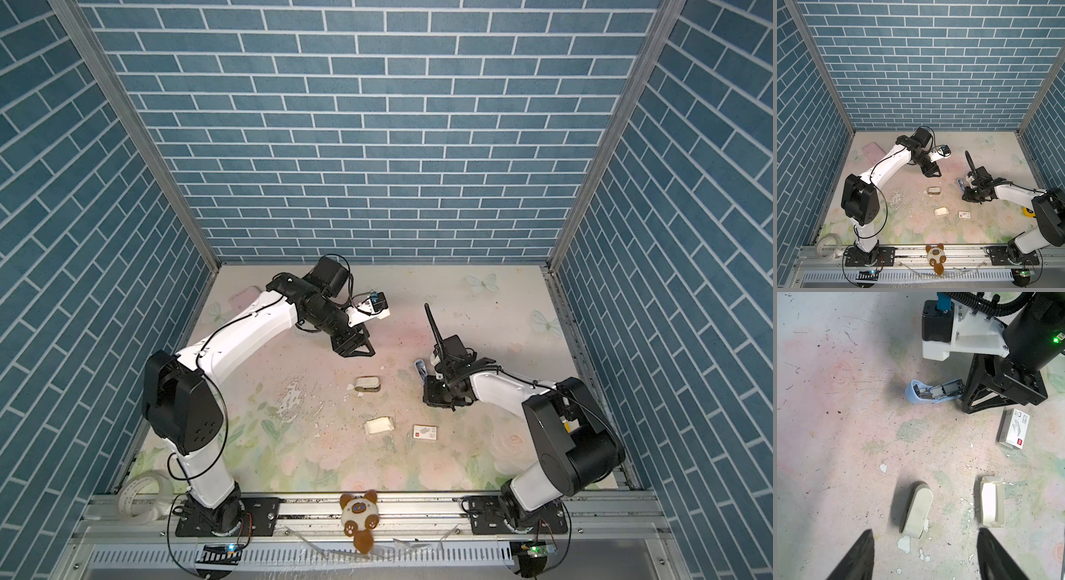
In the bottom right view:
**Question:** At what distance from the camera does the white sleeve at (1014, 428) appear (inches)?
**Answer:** 11.3 in.

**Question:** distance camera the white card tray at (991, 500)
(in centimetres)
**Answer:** 27.5 cm.

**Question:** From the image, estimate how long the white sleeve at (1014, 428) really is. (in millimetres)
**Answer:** 58 mm.

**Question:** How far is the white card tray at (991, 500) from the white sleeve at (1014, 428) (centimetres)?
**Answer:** 10.9 cm.

